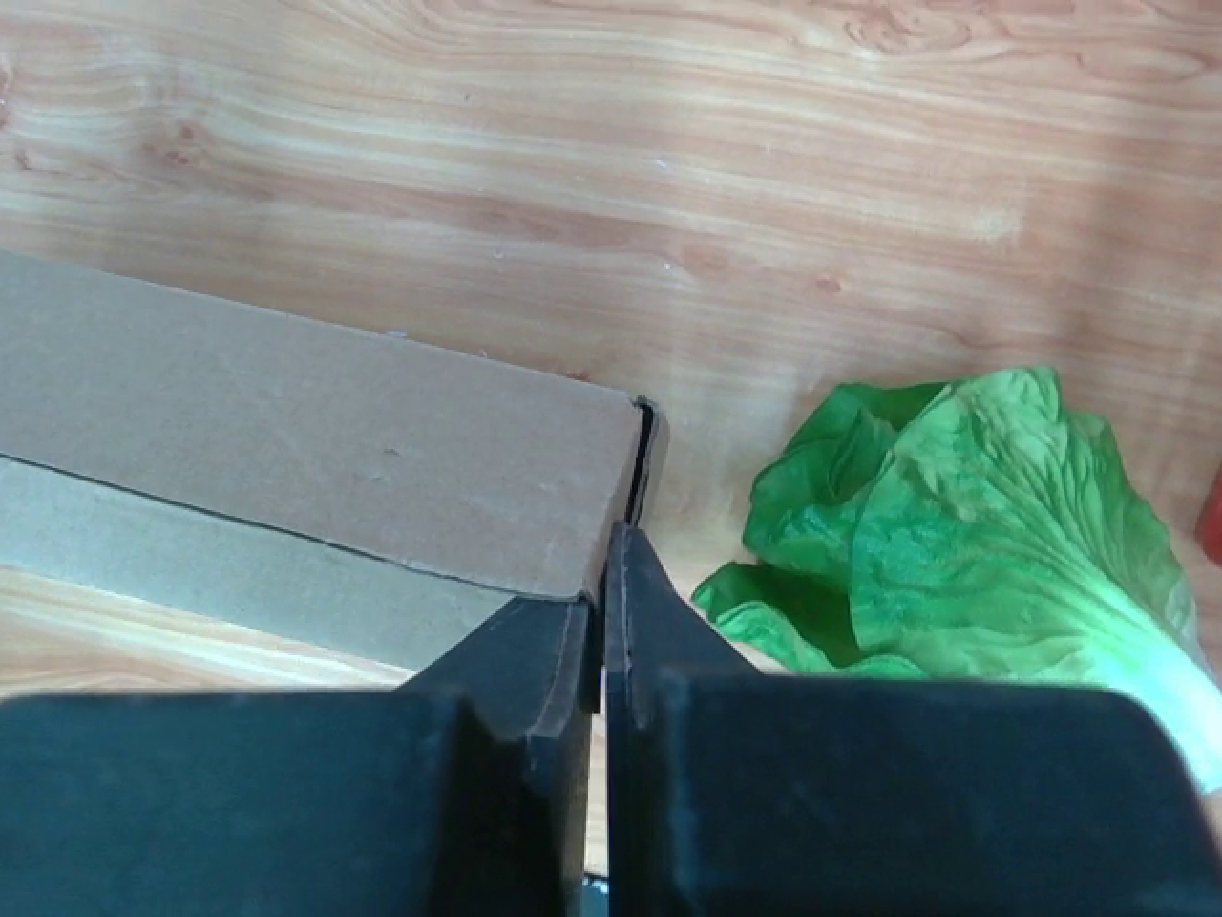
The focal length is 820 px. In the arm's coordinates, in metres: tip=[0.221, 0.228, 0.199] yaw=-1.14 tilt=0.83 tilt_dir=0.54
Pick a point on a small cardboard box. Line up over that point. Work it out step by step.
Small cardboard box: at (310, 478)
Going straight down, the gripper lands at: (644, 474)
Error right in the image: about -0.044 m
Error up in the image: about 0.015 m
Image right, in the arm's axes = (cos(yaw), sin(yaw)) = (cos(-1.14), sin(-1.14)) = (0.418, -0.909)
Image up, in the arm's axes = (-sin(yaw), cos(yaw)) = (0.909, 0.418)
Move = error right * image right + error up * image up = -0.044 * (0.418, -0.909) + 0.015 * (0.909, 0.418) = (-0.005, 0.046) m
Goal = tip + move = (0.221, 0.228) + (-0.005, 0.046) = (0.216, 0.274) m
Length of the move = sqrt((-0.005)^2 + 0.046^2) = 0.046 m
Lined up before the move (within 0.02 m)? 0.046 >= 0.02, so no
